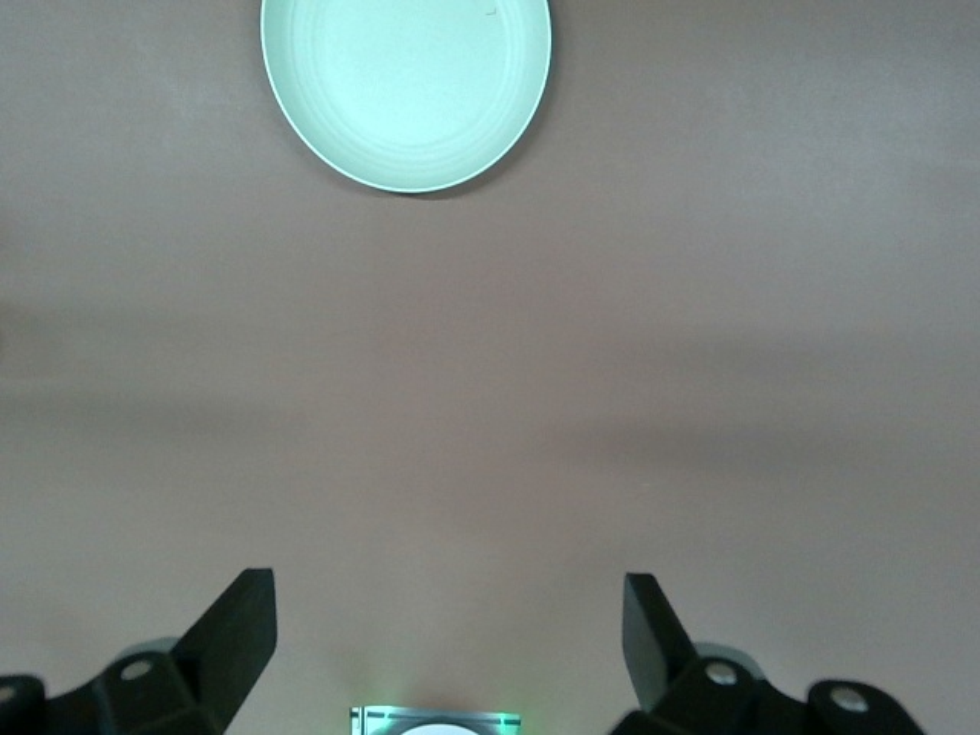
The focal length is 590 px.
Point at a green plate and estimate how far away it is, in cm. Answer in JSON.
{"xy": [406, 84], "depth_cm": 48.6}
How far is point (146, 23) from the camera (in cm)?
47.8
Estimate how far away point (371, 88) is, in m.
0.486
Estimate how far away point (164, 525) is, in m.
0.602
